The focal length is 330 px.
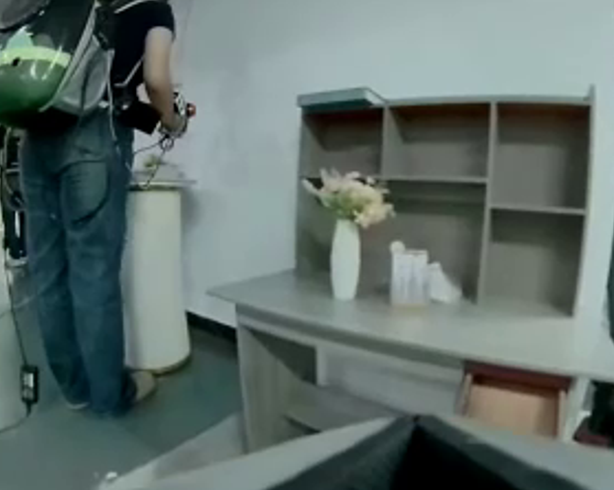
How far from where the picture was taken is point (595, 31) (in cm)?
60.5

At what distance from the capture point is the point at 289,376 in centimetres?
109.8

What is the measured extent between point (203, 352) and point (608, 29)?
1918mm

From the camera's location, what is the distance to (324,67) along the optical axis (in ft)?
3.773

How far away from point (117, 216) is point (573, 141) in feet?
4.224

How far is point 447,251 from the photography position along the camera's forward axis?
0.936 meters

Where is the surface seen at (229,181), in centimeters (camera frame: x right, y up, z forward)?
(-34.0, 27.6, 148.0)

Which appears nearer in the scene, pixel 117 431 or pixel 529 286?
pixel 529 286

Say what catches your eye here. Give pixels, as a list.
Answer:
- green backpack (40, 69)

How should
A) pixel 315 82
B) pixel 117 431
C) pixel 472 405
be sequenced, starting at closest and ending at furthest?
pixel 472 405, pixel 117 431, pixel 315 82

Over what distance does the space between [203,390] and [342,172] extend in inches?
36.31

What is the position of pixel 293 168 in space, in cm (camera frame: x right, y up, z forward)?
(-5.5, 29.0, 126.4)

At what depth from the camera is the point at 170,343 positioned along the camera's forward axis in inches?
51.34

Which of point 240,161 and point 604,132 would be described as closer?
point 604,132

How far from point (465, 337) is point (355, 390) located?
0.691 metres

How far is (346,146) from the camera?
3.646ft

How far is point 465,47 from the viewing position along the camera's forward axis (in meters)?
0.842

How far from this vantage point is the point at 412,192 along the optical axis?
0.974 metres
